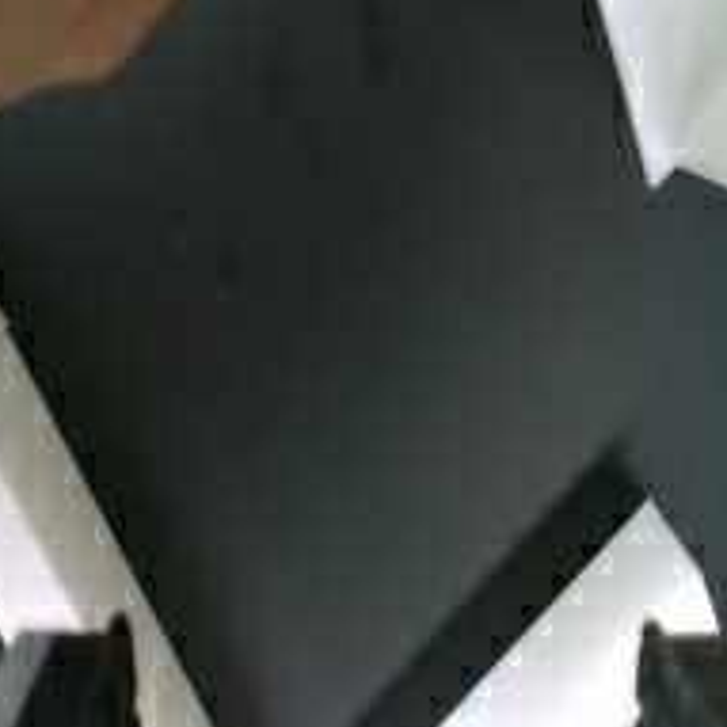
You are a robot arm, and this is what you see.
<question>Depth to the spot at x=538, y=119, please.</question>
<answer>18.9 cm</answer>
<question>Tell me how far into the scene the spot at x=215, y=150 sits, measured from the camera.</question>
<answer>18.2 cm</answer>
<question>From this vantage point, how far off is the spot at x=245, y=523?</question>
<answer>20.3 cm</answer>
